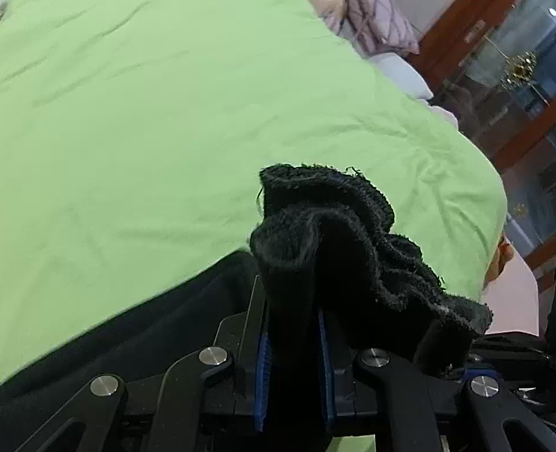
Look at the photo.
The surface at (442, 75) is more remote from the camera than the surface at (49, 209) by 1629 millimetres.
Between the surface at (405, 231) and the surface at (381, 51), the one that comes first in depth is the surface at (405, 231).
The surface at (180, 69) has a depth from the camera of 324 millimetres.
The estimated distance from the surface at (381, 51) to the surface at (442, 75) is 654 millimetres.
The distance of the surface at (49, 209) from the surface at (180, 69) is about 200 millimetres.
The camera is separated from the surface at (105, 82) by 266 millimetres.
